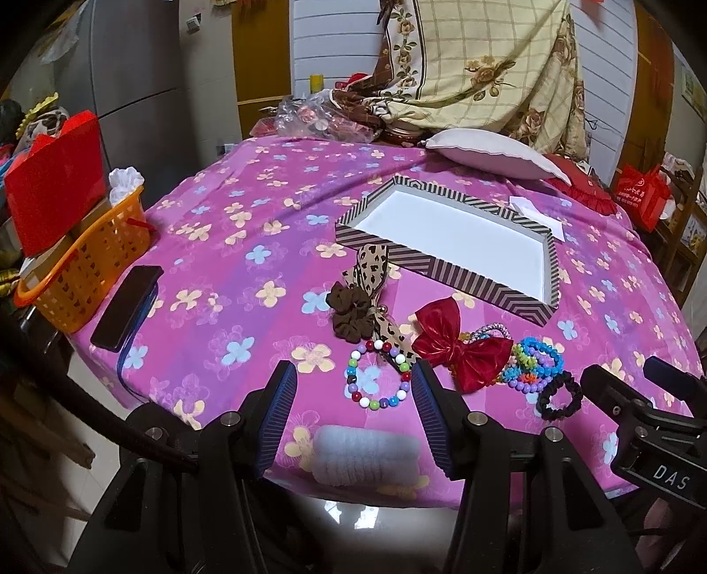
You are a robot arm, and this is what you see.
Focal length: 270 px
[request] Is the brown scrunchie at pixel (x=352, y=321)'s width under 0.08 m?
[reply] Yes.
[request] How long is the brown scrunchie at pixel (x=352, y=321), in m? A rough figure will do.
[reply] It measures roughly 0.06 m.
[request] Compare the pale cushion with the brown scrunchie at pixel (x=352, y=321): which one is closer to the camera?
[reply] The brown scrunchie is in front.
